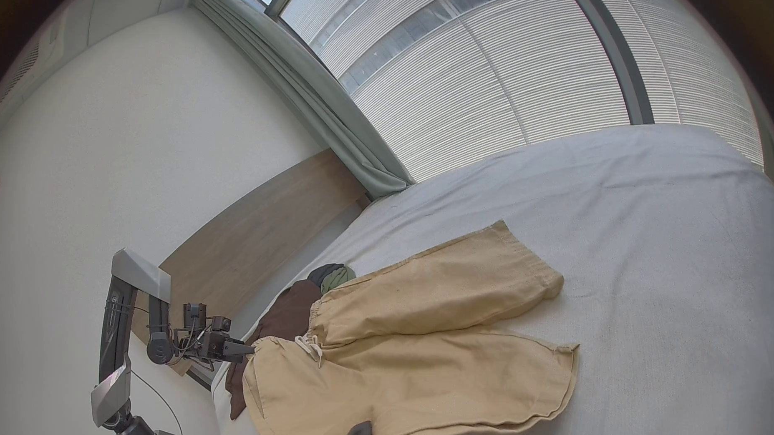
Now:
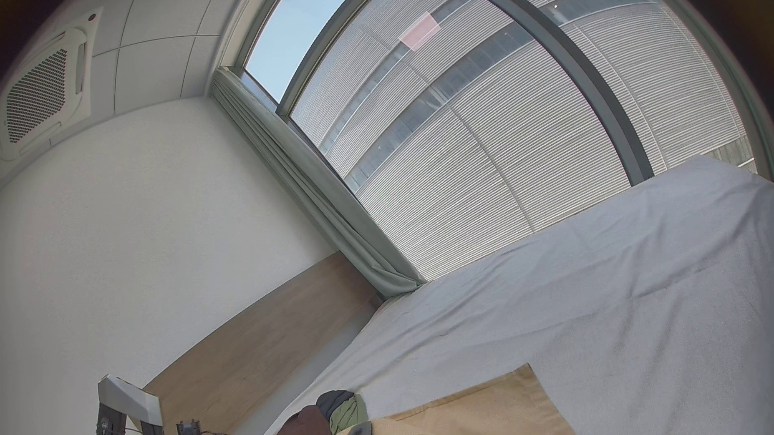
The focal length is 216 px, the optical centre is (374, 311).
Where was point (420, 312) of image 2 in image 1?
[409, 204]
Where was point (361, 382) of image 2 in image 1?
[351, 257]
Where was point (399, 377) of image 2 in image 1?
[386, 248]
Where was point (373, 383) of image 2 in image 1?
[362, 256]
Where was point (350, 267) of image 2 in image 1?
[340, 166]
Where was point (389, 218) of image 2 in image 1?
[383, 118]
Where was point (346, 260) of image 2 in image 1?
[335, 157]
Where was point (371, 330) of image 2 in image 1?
[359, 224]
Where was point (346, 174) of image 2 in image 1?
[340, 72]
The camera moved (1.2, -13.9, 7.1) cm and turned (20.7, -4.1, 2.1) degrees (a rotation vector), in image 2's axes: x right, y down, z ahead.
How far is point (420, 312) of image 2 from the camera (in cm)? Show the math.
Same point in image 1: (409, 204)
Lens distortion: too large to triangulate
Depth by eye ≈ 91.1 cm
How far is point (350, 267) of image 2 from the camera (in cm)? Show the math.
Same point in image 1: (340, 166)
Lens distortion: too large to triangulate
Depth by eye ≈ 142.3 cm
